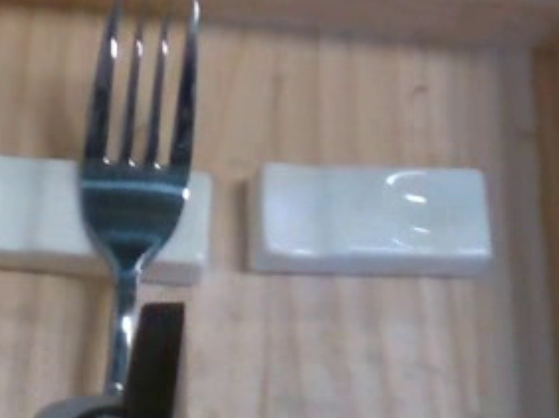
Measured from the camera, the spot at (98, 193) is 35 centimeters away.
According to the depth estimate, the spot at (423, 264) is 38 centimeters from the camera.
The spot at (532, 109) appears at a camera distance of 41 centimeters.
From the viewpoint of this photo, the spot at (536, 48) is 42 centimeters away.
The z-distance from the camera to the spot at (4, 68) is 38 centimeters.
